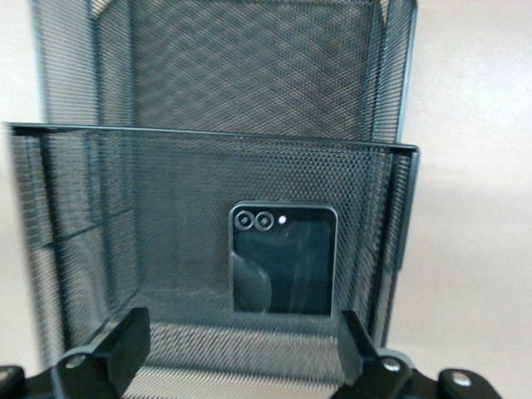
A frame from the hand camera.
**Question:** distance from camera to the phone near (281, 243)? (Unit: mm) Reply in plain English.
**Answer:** From the lens, the phone near (281, 243) is about 214 millimetres away.

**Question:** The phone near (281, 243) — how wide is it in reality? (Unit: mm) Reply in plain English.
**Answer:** Width-wise, the phone near (281, 243) comes in at 70 millimetres.

